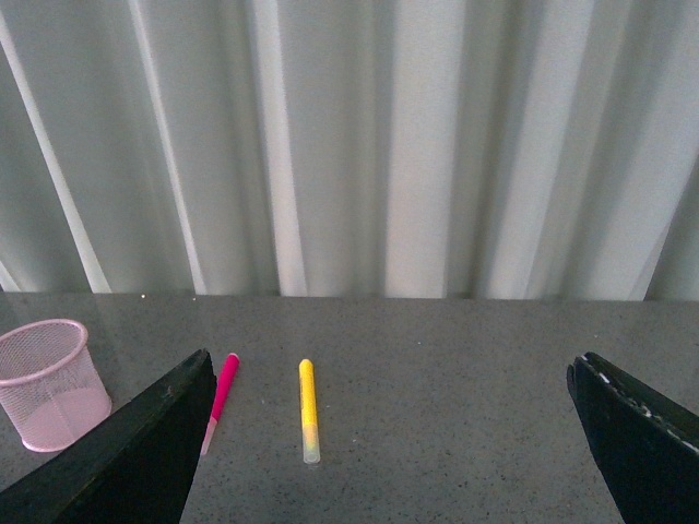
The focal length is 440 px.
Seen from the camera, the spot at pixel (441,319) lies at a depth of 605mm.
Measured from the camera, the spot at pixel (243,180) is 624mm away.
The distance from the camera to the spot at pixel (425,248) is 615mm.
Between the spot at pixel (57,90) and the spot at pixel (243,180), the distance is 242mm.
